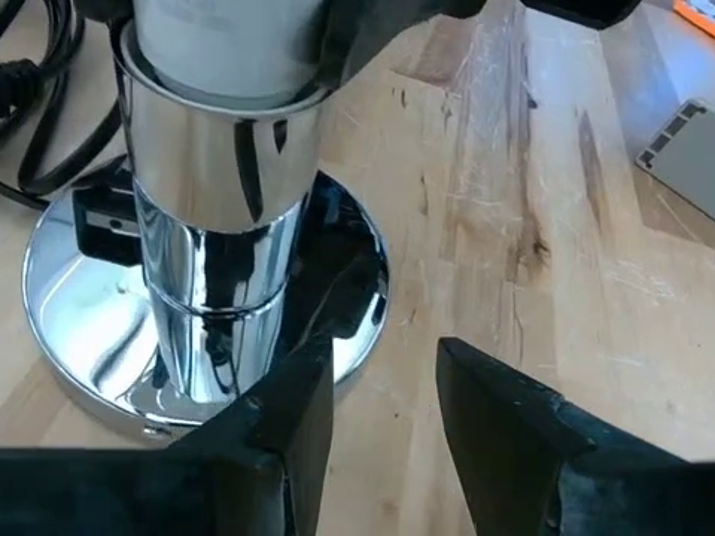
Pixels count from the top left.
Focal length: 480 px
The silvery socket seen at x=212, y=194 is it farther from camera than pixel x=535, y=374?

no

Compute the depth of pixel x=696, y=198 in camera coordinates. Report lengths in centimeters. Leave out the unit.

22.8

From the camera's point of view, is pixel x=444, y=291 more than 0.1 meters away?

yes

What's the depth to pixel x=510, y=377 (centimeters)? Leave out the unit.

8.2

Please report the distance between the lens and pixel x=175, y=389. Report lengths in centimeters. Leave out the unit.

10.9

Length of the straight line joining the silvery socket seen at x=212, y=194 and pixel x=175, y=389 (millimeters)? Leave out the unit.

51

